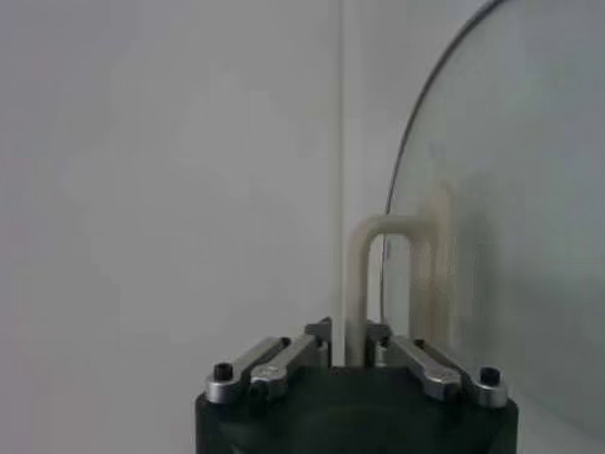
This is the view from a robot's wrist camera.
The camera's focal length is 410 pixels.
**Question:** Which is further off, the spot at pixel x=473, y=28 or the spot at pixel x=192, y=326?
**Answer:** the spot at pixel x=192, y=326

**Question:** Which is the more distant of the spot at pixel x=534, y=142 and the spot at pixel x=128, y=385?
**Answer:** the spot at pixel x=128, y=385

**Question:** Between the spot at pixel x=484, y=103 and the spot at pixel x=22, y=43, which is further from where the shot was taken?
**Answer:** the spot at pixel x=22, y=43

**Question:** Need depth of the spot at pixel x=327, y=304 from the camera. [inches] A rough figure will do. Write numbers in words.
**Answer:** twenty inches

